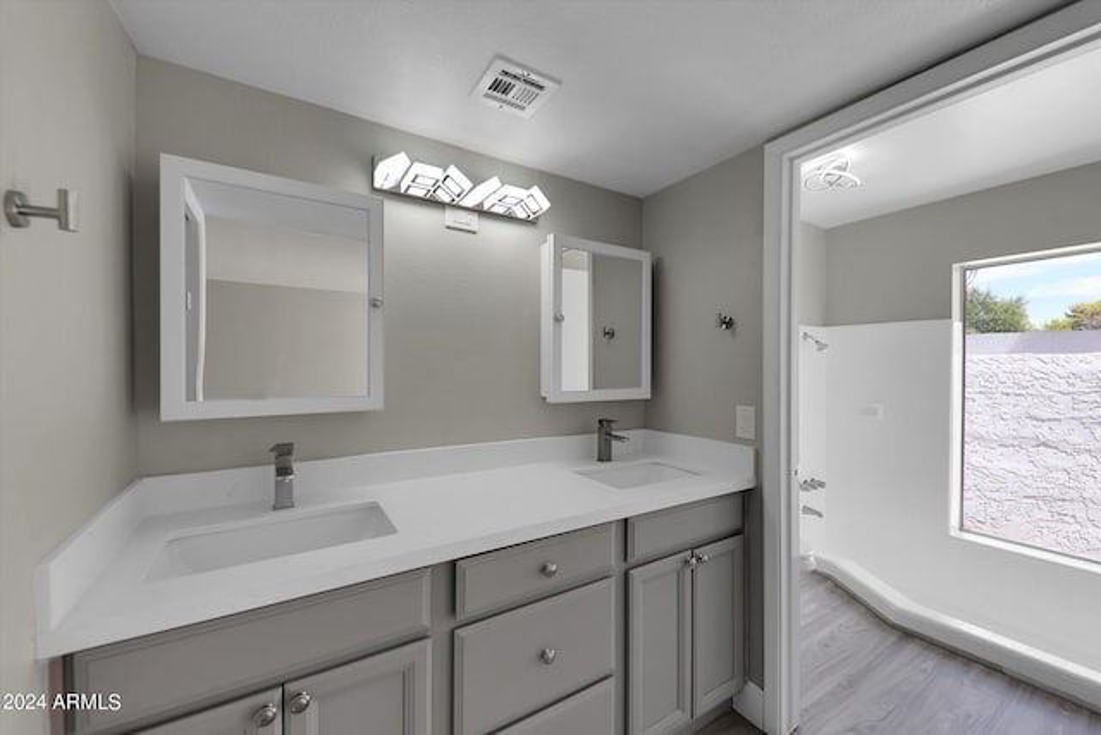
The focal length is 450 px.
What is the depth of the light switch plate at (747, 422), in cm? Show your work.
Edge pixels: (745, 405), (745, 440)
True span ≈ 13.6 cm
Span in pixels = 440 - 405 = 35 px
Depth = focal length * true span / span in pixels = 450 * 13.6 / 35 = 174.9 cm
